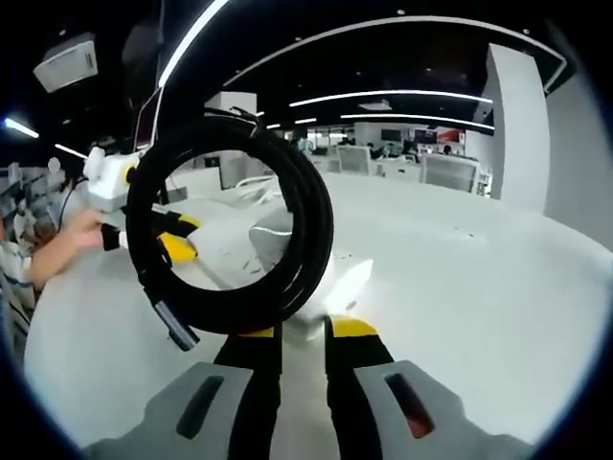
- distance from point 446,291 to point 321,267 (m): 0.148
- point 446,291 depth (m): 0.151
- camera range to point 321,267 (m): 0.087
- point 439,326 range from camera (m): 0.117
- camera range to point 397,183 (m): 0.689
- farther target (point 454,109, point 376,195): point 454,109
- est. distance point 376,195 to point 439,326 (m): 0.438
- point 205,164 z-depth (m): 4.511
